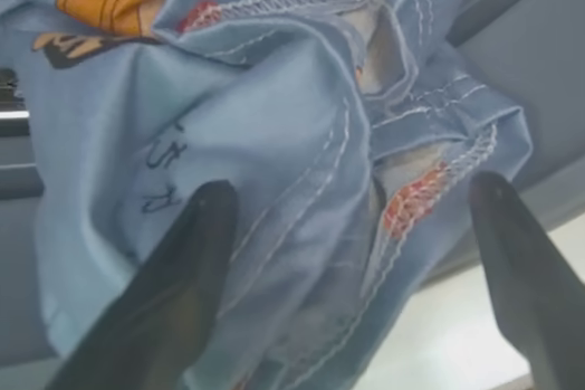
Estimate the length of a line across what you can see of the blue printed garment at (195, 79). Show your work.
Real size ≈ 10.4 cm
Endpoints: (31, 121), (452, 16)
Size in the image = √((452 - 31)² + (121 - 16)²) = 434 px
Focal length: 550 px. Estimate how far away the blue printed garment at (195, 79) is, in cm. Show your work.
Distance from the camera = focal length · real size / size in the image = 550 · 10.4 / 434 = 13.2 cm
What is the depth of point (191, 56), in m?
0.117
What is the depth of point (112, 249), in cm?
10.0
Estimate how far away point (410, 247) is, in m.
0.118
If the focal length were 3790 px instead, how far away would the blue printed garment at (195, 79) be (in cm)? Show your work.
Distance from the camera = focal length · real size / size in the image = 3790 · 10.4 / 434 = 90.8 cm
